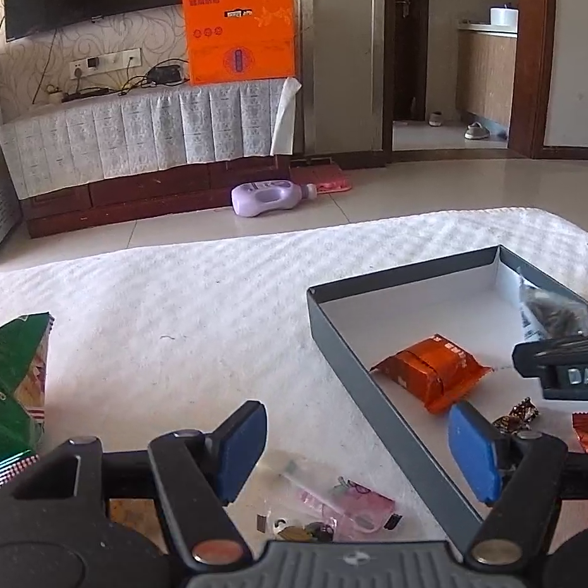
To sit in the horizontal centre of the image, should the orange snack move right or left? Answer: left
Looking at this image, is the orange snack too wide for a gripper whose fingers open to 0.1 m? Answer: nope
